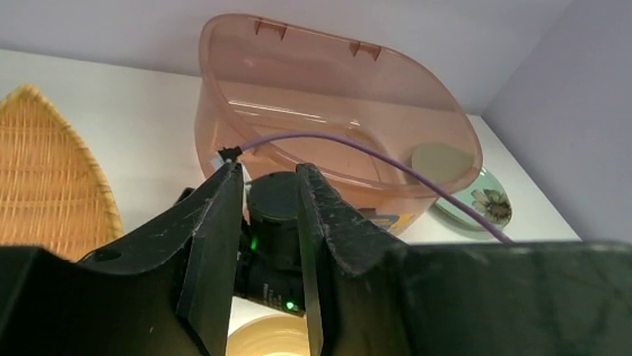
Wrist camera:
Do I correct left or right to get aligned with the orange fan-shaped plate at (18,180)?
Answer: left
How much more must the gripper move forward for its fingers to be level with the orange fan-shaped plate, in meters? Digits only.
Answer: 0.150
